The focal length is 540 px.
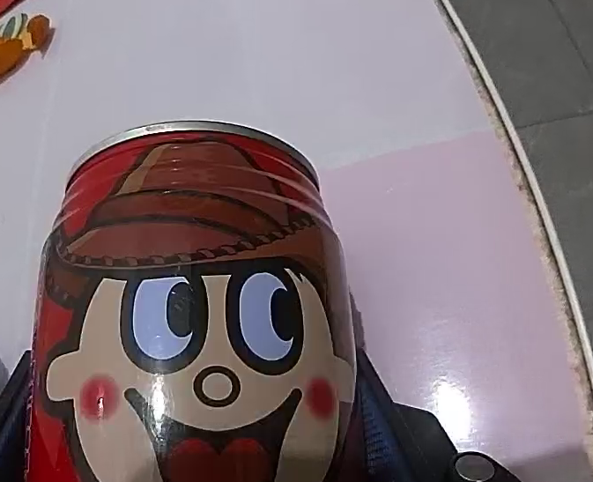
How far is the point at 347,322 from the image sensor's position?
0.319 feet

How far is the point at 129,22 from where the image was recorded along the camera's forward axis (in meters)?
0.224

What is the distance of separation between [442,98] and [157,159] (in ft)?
0.340

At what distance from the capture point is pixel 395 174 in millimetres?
153

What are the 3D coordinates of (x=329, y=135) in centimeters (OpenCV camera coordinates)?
(1.1, -3.2, 16.5)

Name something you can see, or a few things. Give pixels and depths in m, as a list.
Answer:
- red can (196,381): 0.074 m

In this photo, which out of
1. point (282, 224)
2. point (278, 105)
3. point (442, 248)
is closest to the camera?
point (282, 224)

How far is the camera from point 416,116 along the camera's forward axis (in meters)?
0.158

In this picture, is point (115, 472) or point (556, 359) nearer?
point (115, 472)

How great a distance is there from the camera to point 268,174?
95mm

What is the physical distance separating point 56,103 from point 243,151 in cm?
16.2

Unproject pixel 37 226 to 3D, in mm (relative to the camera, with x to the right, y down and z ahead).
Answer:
(-98, -5, 191)

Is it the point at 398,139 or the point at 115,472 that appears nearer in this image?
the point at 115,472

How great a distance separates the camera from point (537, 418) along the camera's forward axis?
0.115 m

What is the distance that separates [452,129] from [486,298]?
0.052 m

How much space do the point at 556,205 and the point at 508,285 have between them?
0.541m

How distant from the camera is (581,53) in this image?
66.3 cm

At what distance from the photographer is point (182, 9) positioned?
215 mm
